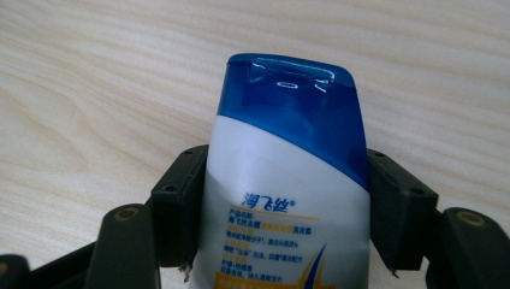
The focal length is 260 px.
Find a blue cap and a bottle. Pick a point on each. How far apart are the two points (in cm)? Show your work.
Blue cap: pixel (288, 94), depth ≈ 7.7 cm
Bottle: pixel (285, 223), depth ≈ 7.0 cm
Offset across the image ≈ 3.6 cm
Depth offset = 7.7 - 7.0 = 0.7 cm
Distance = √(offset across the image² + depth offset²) = √(3.6² + 0.7²) = 3.7 cm
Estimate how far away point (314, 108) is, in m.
0.076
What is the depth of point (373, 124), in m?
0.126
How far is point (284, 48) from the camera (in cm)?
13.4
